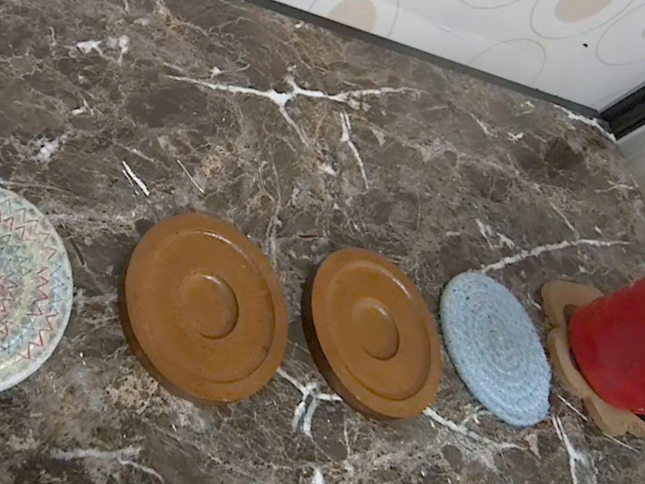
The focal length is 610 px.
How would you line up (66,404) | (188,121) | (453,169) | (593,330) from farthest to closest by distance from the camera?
(453,169)
(593,330)
(188,121)
(66,404)

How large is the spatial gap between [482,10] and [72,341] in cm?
54.5

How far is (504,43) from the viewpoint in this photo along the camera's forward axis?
73.5 centimetres

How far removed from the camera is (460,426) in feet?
1.55

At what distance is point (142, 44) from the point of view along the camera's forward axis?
428mm

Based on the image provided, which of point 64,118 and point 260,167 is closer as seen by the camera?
point 64,118

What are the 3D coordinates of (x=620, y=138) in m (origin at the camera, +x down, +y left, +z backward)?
(-0.129, -0.362, -0.894)

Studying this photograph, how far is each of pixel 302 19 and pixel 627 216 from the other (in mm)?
419

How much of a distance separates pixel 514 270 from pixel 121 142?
0.37 m

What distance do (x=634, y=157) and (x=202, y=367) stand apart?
2.357ft

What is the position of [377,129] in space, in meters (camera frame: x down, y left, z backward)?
(-0.093, -0.042, -0.559)

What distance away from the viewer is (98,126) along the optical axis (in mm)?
377

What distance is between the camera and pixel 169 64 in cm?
43.6

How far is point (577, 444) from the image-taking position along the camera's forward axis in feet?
1.78

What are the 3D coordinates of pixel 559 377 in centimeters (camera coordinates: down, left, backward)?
(9.7, -17.7, -56.3)

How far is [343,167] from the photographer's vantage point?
20.07 inches

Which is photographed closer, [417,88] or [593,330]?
[593,330]

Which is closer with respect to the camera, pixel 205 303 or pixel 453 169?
pixel 205 303

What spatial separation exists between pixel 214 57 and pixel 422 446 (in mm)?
298

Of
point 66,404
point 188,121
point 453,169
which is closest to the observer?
point 66,404

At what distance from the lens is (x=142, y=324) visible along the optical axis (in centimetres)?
33.4

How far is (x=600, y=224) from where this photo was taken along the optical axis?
2.361 feet

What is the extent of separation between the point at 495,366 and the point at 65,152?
13.70 inches
